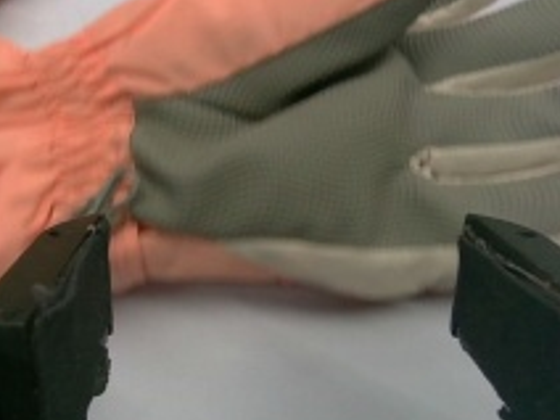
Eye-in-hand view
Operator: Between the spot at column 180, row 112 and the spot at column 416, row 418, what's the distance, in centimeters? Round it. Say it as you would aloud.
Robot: Ten centimetres.
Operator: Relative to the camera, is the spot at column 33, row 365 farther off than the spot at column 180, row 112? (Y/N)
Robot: N.
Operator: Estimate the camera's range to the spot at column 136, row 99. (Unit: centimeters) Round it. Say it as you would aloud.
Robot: Fifteen centimetres.
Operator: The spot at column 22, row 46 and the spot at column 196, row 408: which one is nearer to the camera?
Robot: The spot at column 196, row 408.
